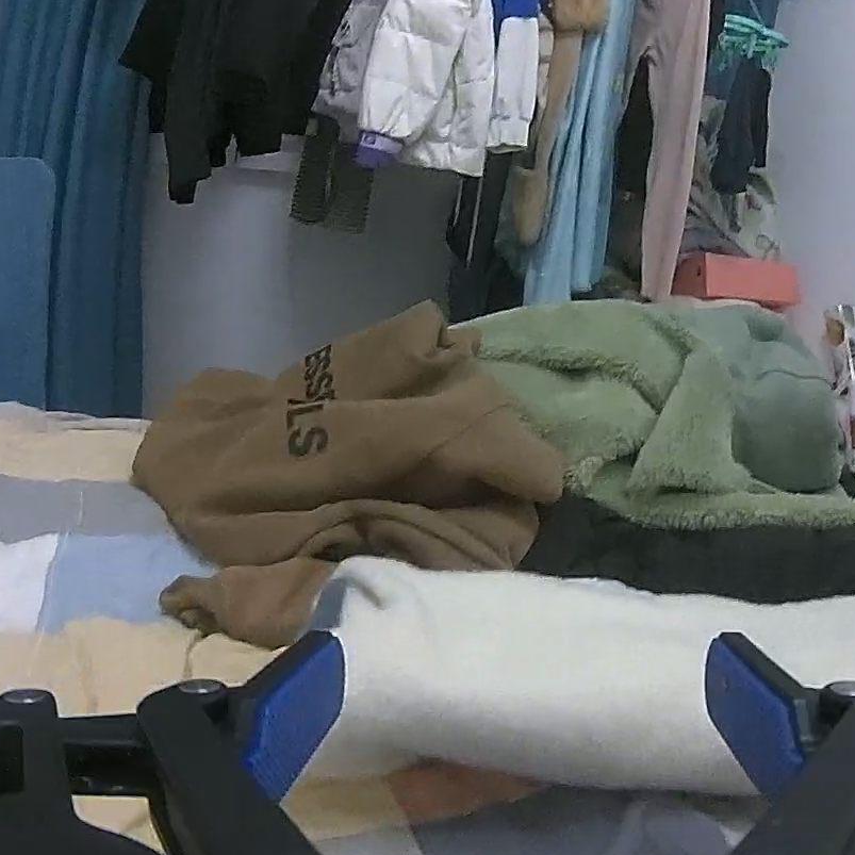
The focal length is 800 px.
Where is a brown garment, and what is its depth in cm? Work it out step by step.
Location: (389, 449)
Endpoints: (177, 530), (520, 416)
Size in the image = √((520 − 177)² + (530 − 416)²) = 361 px
Real size ≈ 35.0 cm
Distance from the camera = focal length × real size ÷ size in the image = 800 × 35.0 ÷ 361 = 77.6 cm
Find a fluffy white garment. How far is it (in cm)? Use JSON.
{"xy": [555, 679], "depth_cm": 44.3}
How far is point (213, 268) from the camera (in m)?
2.42
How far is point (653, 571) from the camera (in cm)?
77.1
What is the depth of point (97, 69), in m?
1.94
